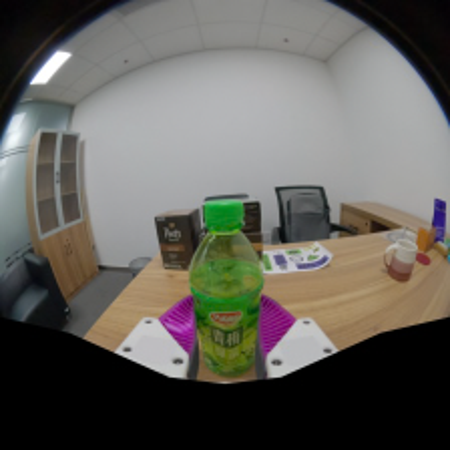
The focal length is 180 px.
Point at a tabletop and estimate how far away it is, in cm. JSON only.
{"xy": [342, 282], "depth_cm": 30.2}
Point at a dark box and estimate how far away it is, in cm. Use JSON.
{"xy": [175, 240], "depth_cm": 43.2}
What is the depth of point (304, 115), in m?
1.329
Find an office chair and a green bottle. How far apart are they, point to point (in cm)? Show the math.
Office chair: pixel (304, 209), depth ≈ 108.9 cm
Green bottle: pixel (228, 282), depth ≈ 9.6 cm
Offset in the image plane ≈ 53.6 cm
Depth offset = 108.9 − 9.6 = 99.3 cm
Total distance = √(offset in the image plane² + depth offset²) = √(53.6² + 99.3²) = 112.8 cm
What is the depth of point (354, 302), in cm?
23.2
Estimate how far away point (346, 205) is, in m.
1.125
